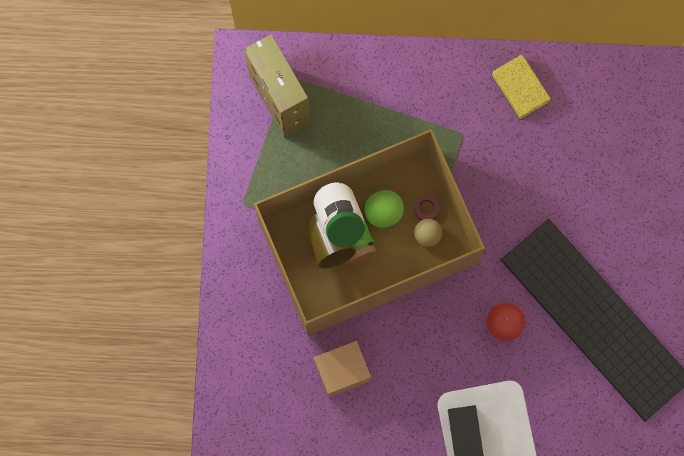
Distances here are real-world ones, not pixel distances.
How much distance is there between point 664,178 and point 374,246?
61.0 cm

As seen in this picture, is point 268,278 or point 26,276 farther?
point 26,276

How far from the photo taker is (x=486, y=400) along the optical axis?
13.325ft

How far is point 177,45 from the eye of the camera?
5.313m

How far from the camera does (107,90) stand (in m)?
5.293

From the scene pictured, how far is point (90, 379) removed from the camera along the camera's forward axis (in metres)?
5.155

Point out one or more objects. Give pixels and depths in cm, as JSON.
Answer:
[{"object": "ball", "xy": [428, 232], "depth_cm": 421.8}]

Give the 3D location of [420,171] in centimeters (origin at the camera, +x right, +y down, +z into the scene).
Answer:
(16.0, -11.6, 430.0)

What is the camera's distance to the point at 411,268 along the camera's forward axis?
4.261 m

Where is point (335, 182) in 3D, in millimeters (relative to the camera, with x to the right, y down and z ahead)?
(-12, -89, 4130)

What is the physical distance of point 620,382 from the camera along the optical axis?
420.3 centimetres

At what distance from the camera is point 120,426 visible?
5.133 m

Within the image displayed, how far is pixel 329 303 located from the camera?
167.31 inches

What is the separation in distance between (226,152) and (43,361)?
109.7cm

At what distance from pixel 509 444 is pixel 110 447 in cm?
140.3

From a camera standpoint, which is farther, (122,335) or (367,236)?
(122,335)

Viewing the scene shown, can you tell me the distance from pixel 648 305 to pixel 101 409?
1.528 metres
